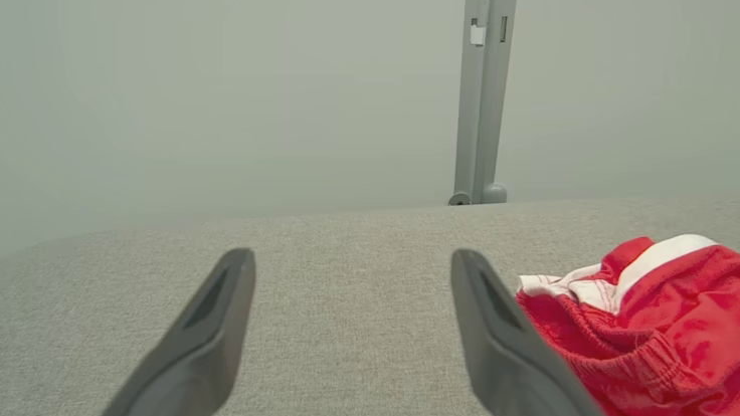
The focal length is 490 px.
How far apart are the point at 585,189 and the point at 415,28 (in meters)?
0.395

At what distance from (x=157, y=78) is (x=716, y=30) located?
0.803 m

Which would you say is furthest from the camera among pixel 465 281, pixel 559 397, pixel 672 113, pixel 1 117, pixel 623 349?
pixel 672 113

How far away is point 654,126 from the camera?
2.633 ft

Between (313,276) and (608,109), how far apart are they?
61.2cm

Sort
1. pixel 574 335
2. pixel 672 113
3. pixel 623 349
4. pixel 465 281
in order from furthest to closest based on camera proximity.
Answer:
1. pixel 672 113
2. pixel 574 335
3. pixel 623 349
4. pixel 465 281

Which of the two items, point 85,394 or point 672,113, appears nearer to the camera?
point 85,394

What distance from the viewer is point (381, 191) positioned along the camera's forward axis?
80.3 cm

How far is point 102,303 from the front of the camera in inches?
14.08

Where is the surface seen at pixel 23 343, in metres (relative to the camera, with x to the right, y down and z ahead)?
(-0.244, 0.095, 0.323)

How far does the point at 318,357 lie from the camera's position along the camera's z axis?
300 mm

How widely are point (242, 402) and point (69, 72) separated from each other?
616 mm

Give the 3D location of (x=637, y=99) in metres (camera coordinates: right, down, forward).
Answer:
(0.406, -0.163, 0.781)

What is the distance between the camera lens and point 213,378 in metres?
0.078

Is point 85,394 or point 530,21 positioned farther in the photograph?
point 530,21

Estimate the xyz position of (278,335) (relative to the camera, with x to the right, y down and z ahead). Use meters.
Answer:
(-0.061, 0.084, 0.319)

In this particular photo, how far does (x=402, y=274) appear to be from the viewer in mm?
376

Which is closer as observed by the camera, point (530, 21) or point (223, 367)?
point (223, 367)

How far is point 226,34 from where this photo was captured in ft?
2.216

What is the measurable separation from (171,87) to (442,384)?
1.961ft

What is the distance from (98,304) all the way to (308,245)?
17.3cm

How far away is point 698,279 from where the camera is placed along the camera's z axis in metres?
0.299

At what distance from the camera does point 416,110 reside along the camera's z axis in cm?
74.9
